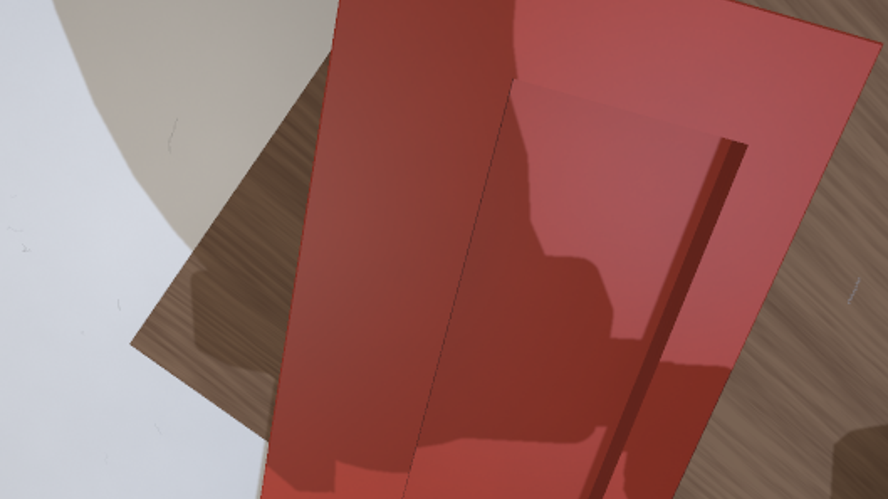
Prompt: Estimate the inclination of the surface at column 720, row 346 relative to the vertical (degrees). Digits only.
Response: 90

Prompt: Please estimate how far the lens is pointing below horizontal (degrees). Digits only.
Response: 73

